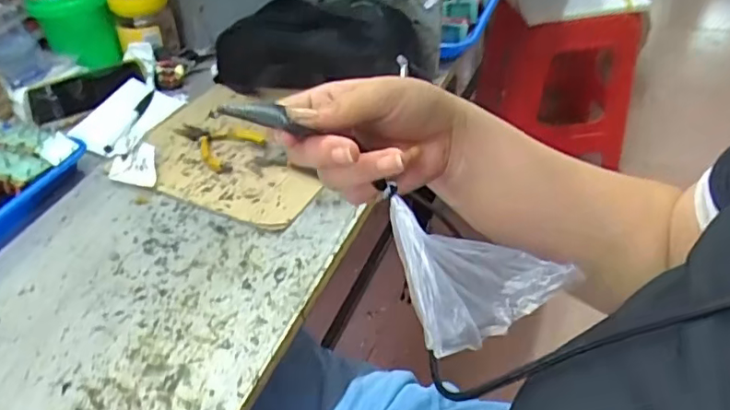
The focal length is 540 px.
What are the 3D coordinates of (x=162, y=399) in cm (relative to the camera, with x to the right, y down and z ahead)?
(-14.7, 14.1, 37.4)

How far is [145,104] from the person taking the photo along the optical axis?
0.706 metres

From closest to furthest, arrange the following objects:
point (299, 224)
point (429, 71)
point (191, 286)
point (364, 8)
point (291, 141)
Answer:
point (291, 141), point (191, 286), point (299, 224), point (364, 8), point (429, 71)

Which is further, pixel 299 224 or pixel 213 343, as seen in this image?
pixel 299 224

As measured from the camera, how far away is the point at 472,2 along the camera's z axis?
2.488ft

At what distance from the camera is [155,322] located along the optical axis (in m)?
0.429

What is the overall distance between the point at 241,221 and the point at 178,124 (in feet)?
0.763

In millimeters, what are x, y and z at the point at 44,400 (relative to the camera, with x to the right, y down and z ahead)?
(-241, 147, 377)

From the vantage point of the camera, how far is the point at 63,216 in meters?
0.540

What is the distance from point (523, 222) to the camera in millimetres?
371

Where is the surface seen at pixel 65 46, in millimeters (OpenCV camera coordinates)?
(-454, -241, 794)

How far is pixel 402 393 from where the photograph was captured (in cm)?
51.0

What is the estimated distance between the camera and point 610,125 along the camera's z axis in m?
1.572

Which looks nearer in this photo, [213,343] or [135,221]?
[213,343]

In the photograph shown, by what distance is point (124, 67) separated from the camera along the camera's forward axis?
0.789m

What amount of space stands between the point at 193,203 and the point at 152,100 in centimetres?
23.5

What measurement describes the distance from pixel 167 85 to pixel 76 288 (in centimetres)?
35.3

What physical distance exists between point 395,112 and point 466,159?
0.062m

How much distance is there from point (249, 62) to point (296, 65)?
77mm

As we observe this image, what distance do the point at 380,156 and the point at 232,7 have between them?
0.560 meters

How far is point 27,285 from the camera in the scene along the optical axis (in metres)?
0.466

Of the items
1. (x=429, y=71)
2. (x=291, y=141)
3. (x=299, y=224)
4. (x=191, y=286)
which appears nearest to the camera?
(x=291, y=141)

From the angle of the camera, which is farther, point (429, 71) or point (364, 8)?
point (429, 71)
